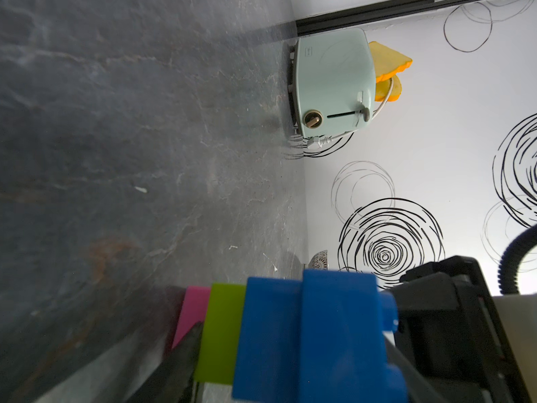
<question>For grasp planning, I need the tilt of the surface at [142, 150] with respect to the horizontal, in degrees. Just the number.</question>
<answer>0</answer>
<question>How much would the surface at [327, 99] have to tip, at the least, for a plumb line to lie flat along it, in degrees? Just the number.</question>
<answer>2</answer>
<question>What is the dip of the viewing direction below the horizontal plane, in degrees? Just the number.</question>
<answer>15</answer>
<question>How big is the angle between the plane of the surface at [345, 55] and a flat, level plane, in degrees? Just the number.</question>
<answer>88</answer>
